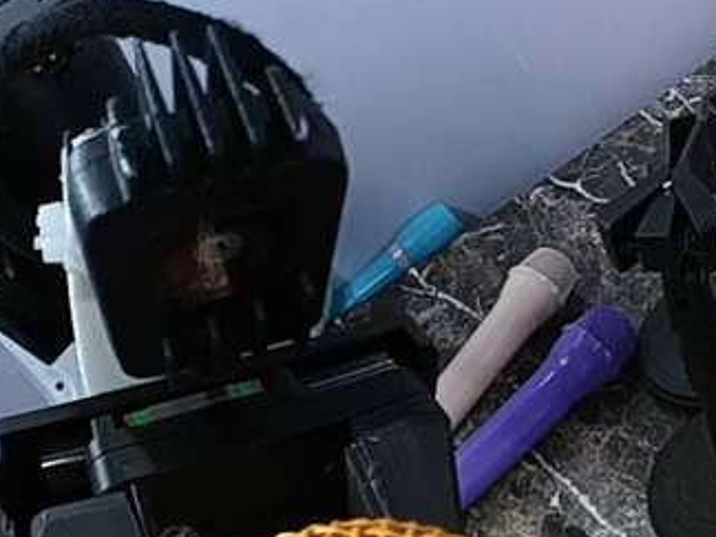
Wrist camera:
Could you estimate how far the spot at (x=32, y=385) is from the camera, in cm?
70.9 cm, roughly.

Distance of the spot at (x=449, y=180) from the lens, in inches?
Its depth is about 29.4 in.

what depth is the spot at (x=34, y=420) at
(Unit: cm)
Its depth is about 14.5 cm.

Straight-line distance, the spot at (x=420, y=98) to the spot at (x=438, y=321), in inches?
Close to 8.4 in.

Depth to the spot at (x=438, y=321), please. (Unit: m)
I'd estimate 0.639 m.

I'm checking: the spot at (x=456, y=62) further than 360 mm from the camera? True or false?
True.

